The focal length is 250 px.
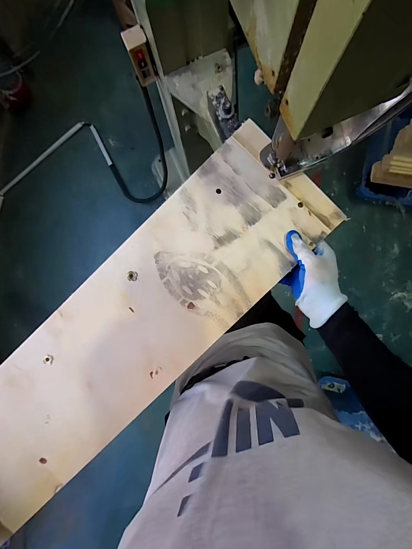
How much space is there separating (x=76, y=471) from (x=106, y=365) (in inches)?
7.54

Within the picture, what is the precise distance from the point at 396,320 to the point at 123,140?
1.833 metres

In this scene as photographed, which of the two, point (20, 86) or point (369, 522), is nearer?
point (369, 522)

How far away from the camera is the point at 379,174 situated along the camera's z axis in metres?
1.145

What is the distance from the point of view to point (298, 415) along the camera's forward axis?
25.4 centimetres

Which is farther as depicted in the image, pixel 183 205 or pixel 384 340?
pixel 384 340

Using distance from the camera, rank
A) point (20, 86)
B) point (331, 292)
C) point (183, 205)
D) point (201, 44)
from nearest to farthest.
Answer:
point (331, 292) < point (183, 205) < point (201, 44) < point (20, 86)

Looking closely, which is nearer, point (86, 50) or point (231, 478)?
point (231, 478)

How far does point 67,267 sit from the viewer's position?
137.2 cm

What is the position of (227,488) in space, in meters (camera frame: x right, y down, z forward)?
(0.016, 0.164, 0.189)

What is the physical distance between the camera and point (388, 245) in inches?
53.35

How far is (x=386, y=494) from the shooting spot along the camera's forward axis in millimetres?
171

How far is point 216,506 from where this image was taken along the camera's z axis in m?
0.179

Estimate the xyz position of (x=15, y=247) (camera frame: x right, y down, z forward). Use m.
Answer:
(-1.028, -0.148, 1.341)

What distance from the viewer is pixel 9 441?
43.3cm

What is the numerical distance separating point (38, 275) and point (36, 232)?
0.243 metres

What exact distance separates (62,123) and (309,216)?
1.658 meters

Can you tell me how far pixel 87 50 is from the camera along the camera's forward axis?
1328 millimetres

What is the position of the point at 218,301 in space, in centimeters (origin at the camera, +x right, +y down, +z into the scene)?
(2.0, 4.4, 40.5)

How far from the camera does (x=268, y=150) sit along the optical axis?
1.189ft

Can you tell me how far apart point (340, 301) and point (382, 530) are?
244mm

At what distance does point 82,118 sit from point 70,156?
25.5 centimetres

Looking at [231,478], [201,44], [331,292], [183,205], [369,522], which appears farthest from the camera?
[201,44]
